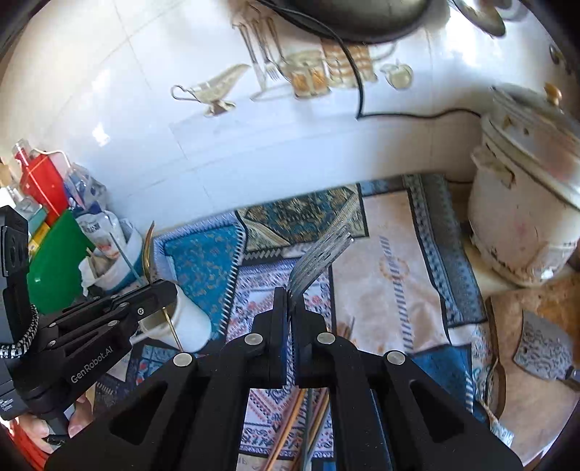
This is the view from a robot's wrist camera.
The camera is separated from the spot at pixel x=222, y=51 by twenty-three centimetres.
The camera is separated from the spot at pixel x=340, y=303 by thirty-two centimetres.
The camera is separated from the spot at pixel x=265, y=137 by thirty-four centimetres.
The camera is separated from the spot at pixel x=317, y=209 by forty-two centimetres.
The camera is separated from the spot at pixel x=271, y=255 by forty-two centimetres.
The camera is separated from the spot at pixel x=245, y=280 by forty centimetres.
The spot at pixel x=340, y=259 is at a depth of thirty-seven centimetres.
